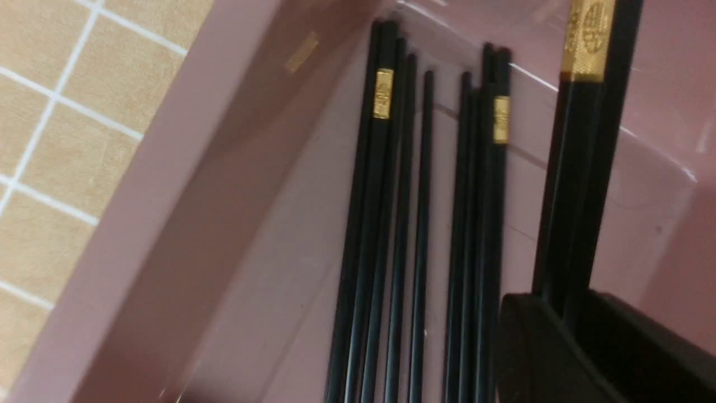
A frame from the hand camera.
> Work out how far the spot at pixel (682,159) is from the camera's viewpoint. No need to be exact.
Around 24 cm
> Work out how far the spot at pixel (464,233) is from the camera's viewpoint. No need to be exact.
Around 23 cm
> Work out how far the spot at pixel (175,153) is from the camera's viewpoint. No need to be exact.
Around 14 cm
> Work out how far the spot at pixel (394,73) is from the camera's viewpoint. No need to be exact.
Around 23 cm
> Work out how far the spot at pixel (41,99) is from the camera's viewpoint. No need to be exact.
Around 22 cm
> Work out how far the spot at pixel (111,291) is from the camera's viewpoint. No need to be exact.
Around 14 cm
